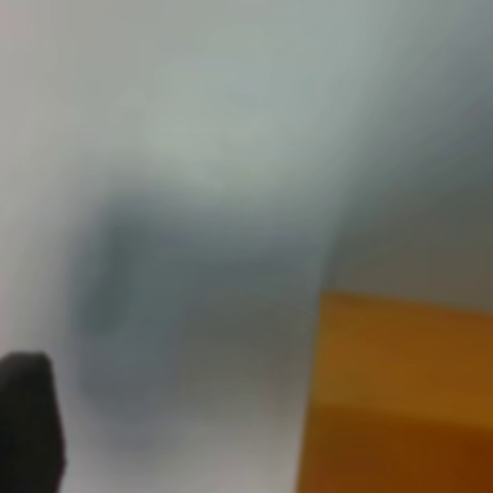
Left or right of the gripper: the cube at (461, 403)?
Right
